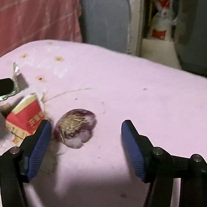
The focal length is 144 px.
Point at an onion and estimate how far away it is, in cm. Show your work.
Pixel: (76, 128)
Opposite edges: (57, 121), (92, 133)
Apparent size = √((92 − 57)² + (133 − 121)²) = 37 px
Real size ≈ 3.5 cm
Depth = focal length × real size / apparent size = 144 × 3.5 / 37 = 13.6 cm
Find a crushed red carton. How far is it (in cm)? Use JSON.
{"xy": [25, 118], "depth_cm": 11.4}
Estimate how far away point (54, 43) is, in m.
0.27
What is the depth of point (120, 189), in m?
0.09
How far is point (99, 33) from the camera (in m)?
0.64
